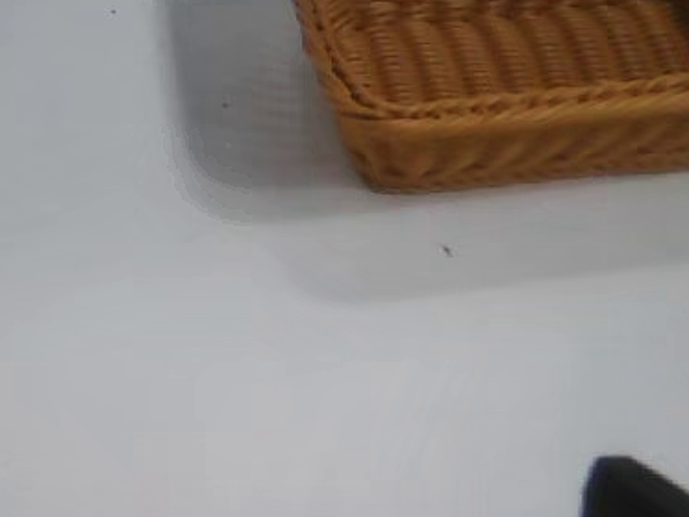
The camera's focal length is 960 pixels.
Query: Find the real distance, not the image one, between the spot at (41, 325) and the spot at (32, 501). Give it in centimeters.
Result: ~7.8 centimeters
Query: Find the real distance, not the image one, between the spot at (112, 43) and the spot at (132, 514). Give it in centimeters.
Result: ~26.2 centimeters
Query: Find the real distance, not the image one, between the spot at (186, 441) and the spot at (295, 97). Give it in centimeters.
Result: ~19.9 centimeters
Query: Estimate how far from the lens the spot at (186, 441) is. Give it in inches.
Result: ~14.1 inches
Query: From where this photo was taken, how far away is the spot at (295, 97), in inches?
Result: ~19.0 inches
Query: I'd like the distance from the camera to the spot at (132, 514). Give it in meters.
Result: ~0.338 meters
